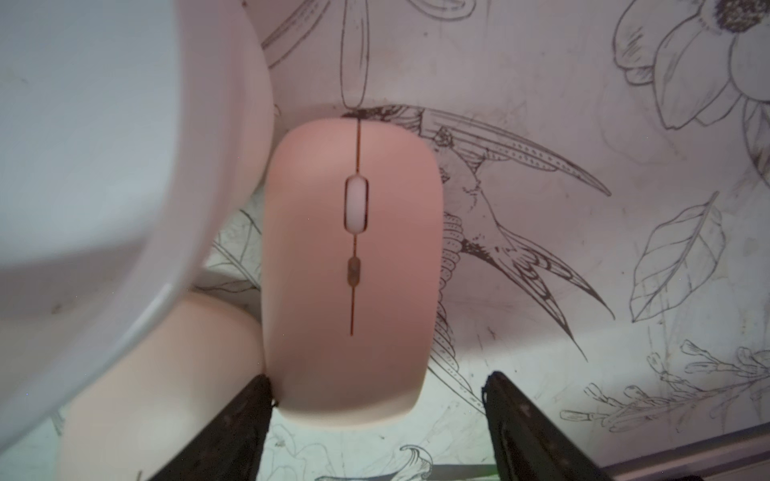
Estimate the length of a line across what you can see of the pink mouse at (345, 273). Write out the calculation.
Actual size ≈ 5.7 cm
Endpoints: (261, 268), (438, 279)
Size in pixels = √((438 − 261)² + (279 − 268)²) = 177 px
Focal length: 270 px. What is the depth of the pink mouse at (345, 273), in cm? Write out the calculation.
Distance from the camera = focal length × actual size / size in pixels = 270 × 5.7 / 177 = 8.7 cm
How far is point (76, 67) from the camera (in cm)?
5.5
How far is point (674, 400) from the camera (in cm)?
14.0
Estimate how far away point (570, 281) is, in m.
0.117
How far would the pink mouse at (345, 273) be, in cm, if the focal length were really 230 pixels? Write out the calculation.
Distance from the camera = focal length × actual size / size in pixels = 230 × 5.7 / 177 = 7.4 cm
